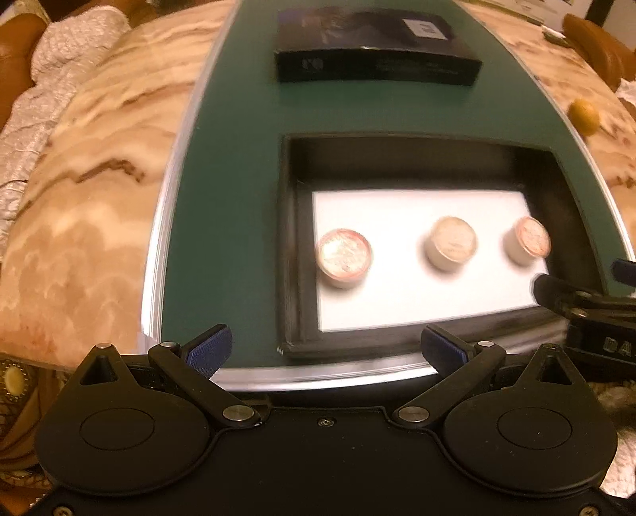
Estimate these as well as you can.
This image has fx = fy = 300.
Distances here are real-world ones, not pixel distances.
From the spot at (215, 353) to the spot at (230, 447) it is 7.2 centimetres.
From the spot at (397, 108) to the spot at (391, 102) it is 1.2 centimetres.
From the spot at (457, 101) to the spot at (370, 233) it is 24.5 centimetres.
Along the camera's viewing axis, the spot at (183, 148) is 29.3 centimetres out.
